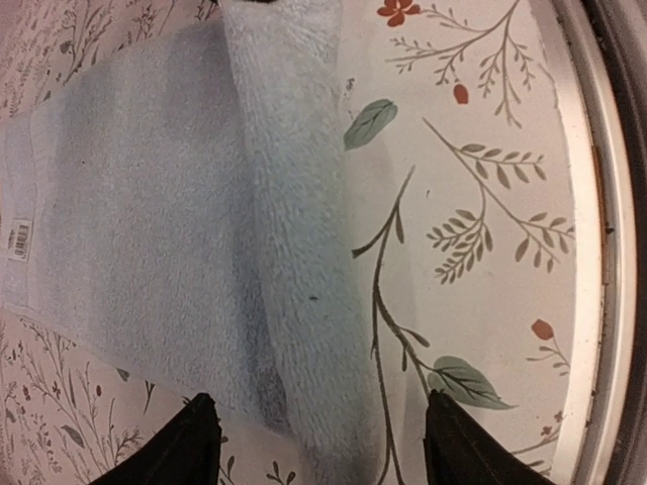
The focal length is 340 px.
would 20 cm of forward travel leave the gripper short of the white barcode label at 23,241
No

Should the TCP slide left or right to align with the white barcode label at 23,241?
I'm going with left.

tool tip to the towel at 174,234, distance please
Approximately 99 mm.

